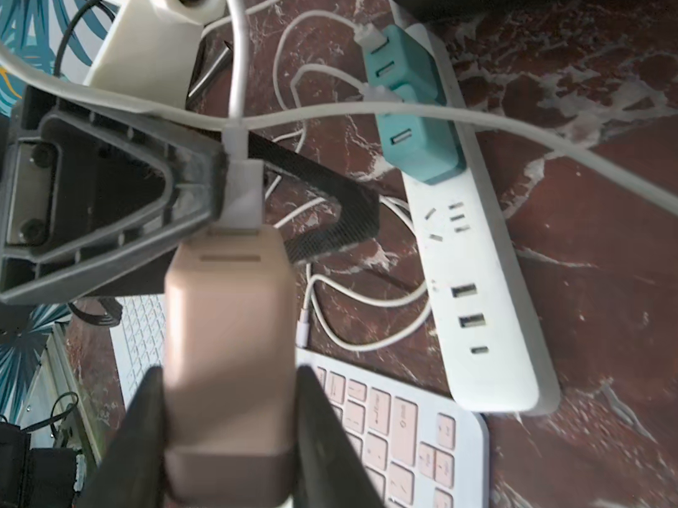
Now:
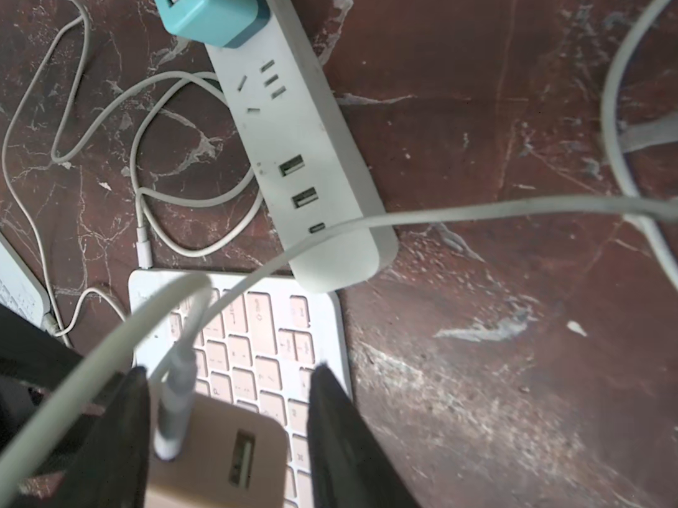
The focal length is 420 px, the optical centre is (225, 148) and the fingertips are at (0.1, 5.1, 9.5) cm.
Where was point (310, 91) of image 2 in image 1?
[491, 235]
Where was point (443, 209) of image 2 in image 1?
[615, 378]
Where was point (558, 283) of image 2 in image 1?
out of view
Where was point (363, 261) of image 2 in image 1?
[522, 390]
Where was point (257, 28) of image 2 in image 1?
[453, 175]
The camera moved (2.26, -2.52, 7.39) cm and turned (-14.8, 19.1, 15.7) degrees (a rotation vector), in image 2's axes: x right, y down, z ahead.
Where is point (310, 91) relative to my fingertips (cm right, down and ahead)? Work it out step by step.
In image 1: (491, 235)
Lens distortion: small, but non-square pixels can throw off triangulation
Depth ≈ 17.9 cm
Right of the camera = (x - centre x) * depth / focal length = (310 - 225) * 17.9 / 420 = 3.6 cm
Down from the camera = (y - centre y) * depth / focal length = (91 - 148) * 17.9 / 420 = -2.4 cm
From the fingertips = (right, down, depth) - fingertips = (3.6, -2.4, 17.9) - (0.1, 5.1, 9.5) = (3.5, -7.5, 8.4) cm
If I closed now, would that point be between the fingertips? no
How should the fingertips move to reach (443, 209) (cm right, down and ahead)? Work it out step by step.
In image 1: (615, 378)
Lens distortion: small, but non-square pixels can throw off triangulation
Depth ≈ 15.6 cm
Right of the camera ≈ 8.1 cm
Down from the camera ≈ 2.1 cm
From the fingertips = (right, down, depth) - fingertips = (8.1, 2.1, 15.6) - (0.1, 5.1, 9.5) = (8.0, -3.0, 6.1) cm
If I closed now, would that point be between the fingertips? no
